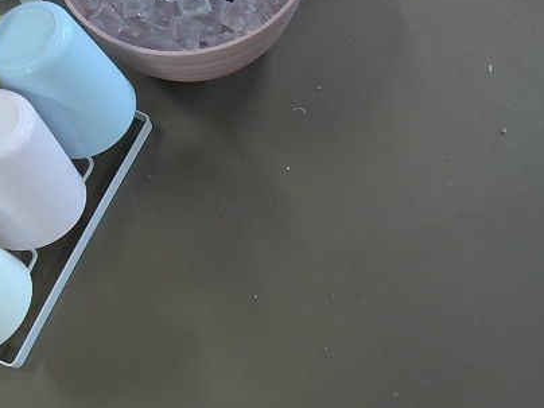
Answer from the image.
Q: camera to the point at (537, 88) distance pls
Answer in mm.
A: About 548 millimeters.
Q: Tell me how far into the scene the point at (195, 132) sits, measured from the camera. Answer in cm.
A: About 54 centimeters.
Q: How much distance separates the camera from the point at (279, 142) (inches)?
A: About 21 inches.
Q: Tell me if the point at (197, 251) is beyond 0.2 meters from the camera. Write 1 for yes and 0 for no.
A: 1
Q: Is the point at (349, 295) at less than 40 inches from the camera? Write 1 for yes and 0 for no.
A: 1
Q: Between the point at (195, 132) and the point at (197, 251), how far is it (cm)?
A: About 11 centimeters.
